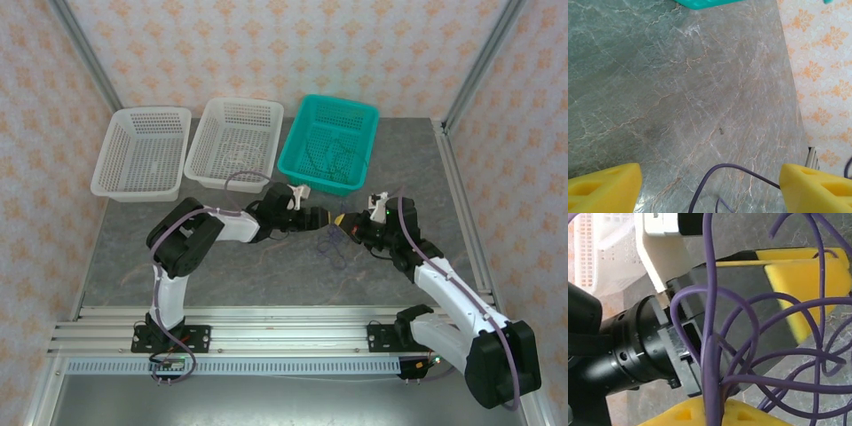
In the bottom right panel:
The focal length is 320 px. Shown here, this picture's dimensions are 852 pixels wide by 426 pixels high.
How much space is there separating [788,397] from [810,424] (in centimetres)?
3.0

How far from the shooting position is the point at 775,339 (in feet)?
0.430

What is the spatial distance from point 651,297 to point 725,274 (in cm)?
6.7

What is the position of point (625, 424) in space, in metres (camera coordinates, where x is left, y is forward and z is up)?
(0.201, 0.784, -0.250)

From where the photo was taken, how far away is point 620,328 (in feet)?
0.622

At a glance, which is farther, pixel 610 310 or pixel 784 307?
pixel 610 310

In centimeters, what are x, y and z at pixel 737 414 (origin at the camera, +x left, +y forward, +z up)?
(-0.7, 8.4, -2.4)

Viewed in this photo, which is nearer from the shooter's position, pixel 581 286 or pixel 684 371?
pixel 684 371

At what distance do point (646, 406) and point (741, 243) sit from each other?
421 millimetres

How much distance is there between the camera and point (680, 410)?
0.086 m

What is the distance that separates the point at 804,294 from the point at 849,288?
0.030 meters

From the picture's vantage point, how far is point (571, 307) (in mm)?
188

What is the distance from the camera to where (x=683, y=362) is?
0.547ft

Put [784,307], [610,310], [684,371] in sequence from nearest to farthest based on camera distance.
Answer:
[784,307]
[684,371]
[610,310]

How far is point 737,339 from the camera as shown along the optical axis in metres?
0.134

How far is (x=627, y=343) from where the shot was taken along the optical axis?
182 mm

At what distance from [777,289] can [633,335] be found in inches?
3.50

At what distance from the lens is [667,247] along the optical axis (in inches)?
7.37

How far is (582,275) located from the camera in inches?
28.97

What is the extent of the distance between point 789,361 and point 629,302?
0.519 metres

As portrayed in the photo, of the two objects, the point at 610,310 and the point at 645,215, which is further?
the point at 610,310

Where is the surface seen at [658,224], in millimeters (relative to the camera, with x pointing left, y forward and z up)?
(28, 176, 53)

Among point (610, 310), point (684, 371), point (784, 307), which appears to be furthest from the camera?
point (610, 310)
